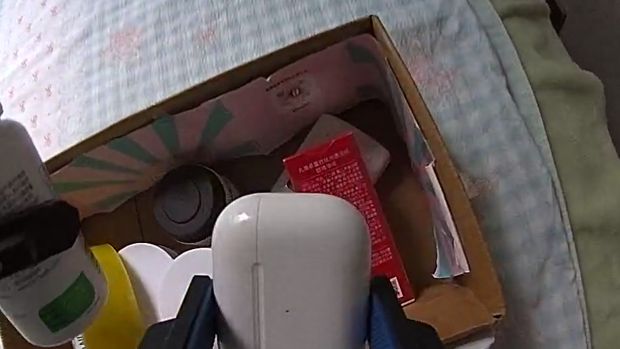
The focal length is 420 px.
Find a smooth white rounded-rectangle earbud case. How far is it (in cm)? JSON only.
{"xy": [289, 287], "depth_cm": 10.3}
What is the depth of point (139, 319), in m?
0.255
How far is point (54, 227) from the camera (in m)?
0.126
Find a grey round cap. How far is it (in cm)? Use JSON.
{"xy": [184, 204], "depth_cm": 27.3}
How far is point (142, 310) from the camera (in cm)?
26.2
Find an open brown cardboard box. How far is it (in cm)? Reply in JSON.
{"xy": [477, 261], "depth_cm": 17.3}
